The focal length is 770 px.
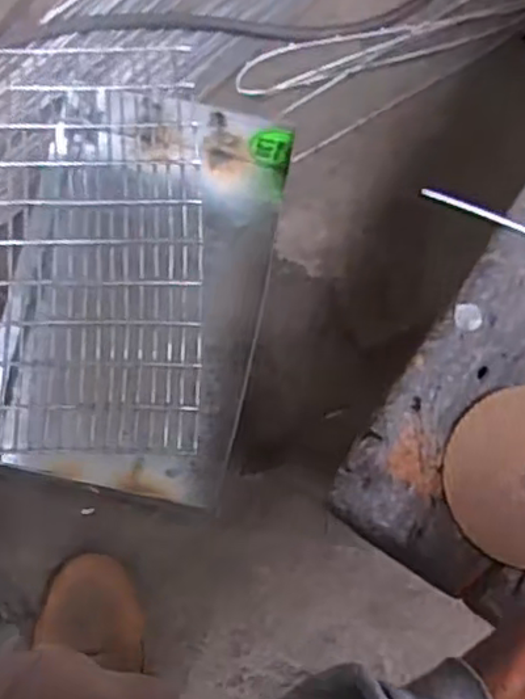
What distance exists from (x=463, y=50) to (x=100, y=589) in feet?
2.418

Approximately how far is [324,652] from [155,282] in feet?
1.359

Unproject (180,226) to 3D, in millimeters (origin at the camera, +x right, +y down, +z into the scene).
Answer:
(-75, -103, 700)

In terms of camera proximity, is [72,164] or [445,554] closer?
[445,554]

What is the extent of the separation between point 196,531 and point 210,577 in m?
0.050

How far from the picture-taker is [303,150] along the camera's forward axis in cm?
92.1

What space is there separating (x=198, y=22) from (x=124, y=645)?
71.6 centimetres

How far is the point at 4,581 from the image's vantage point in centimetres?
73.3

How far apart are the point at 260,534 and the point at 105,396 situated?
248mm

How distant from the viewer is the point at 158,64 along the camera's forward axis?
3.110 ft

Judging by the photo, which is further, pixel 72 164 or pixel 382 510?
pixel 72 164

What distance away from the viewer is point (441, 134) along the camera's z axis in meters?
0.945

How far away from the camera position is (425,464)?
0.425 metres

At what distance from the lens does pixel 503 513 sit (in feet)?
1.371

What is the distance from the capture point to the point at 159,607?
758 mm

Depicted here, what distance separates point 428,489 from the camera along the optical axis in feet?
1.381

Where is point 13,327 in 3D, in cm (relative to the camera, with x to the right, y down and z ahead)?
(-21.6, -1.6, 66.2)

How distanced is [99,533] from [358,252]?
428 mm

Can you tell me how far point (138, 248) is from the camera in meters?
0.692

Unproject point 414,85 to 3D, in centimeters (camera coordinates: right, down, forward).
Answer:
(17.2, -29.5, 96.4)
